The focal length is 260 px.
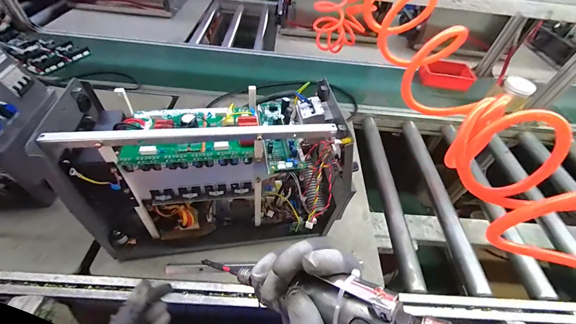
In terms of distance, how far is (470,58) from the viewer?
1.223 metres

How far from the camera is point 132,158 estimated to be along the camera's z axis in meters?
0.400

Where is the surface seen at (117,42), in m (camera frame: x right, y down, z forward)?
(-0.698, -0.488, 1.080)

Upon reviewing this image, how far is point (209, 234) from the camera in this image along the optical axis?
567mm

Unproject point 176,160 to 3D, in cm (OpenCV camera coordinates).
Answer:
(-17.6, -0.3, 41.4)

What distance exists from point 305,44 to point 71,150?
3.474 ft

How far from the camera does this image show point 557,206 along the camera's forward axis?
0.519ft

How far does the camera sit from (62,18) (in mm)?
1218

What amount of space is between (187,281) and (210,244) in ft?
0.265

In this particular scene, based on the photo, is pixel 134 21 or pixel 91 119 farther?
pixel 134 21

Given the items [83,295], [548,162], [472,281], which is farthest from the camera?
[472,281]

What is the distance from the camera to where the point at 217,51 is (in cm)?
115.5

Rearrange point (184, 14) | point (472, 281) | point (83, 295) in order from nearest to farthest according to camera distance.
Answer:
point (83, 295) → point (472, 281) → point (184, 14)

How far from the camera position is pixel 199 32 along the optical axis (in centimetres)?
129.1

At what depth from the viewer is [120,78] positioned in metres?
0.960

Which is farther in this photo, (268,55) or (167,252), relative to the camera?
(268,55)

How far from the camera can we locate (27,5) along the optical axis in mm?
1253

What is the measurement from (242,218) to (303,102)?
11.12 inches

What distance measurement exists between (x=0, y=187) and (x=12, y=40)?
0.840 metres

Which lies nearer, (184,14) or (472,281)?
(472,281)

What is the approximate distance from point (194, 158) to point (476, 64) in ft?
4.430

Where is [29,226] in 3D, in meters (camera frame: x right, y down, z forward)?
(-0.584, 0.145, 0.595)

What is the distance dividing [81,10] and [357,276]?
168.7cm
